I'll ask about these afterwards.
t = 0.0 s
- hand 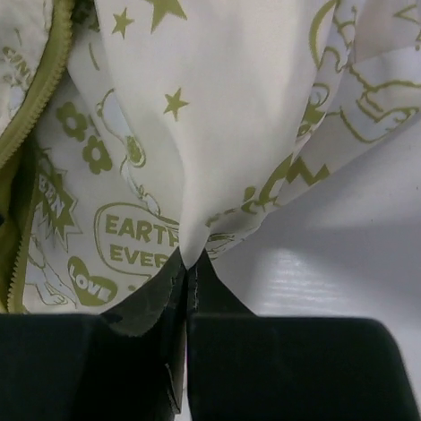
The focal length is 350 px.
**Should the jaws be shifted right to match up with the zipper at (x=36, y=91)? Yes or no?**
No.

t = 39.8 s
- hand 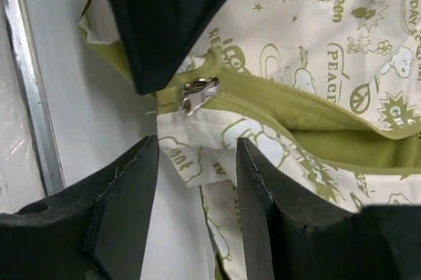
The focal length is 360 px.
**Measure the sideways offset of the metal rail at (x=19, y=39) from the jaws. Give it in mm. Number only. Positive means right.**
-97

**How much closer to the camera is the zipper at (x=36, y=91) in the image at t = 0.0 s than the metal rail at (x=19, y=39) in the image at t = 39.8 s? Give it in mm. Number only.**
52

